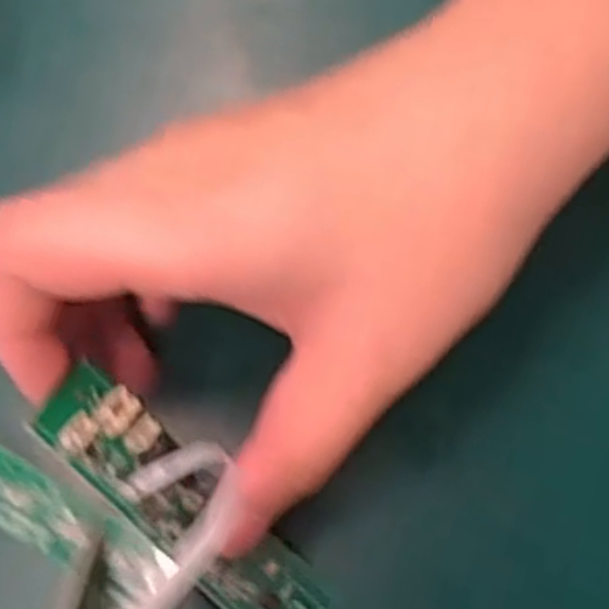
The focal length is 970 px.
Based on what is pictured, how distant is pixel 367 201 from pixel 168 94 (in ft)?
0.386

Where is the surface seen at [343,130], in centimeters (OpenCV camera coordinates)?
(0.7, -3.4, 18.8)

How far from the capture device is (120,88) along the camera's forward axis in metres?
0.280

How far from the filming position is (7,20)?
28.2 cm

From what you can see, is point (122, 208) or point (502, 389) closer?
point (122, 208)

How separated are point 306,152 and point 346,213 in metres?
0.015

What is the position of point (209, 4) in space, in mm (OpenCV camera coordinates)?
(-28, -88, 281)

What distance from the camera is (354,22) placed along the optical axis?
11.00 inches

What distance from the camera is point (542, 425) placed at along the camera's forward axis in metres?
0.268

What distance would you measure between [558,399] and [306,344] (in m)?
0.102

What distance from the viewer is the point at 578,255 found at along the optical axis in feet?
0.903

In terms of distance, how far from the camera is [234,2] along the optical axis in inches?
11.08

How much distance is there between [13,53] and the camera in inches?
11.09

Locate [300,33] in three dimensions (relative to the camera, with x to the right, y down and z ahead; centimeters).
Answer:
(-0.1, -7.9, 27.9)

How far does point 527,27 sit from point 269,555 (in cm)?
13.0

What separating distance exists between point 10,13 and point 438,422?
0.563 ft

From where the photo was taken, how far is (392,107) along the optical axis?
19.3 centimetres

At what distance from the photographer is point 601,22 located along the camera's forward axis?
0.664 ft
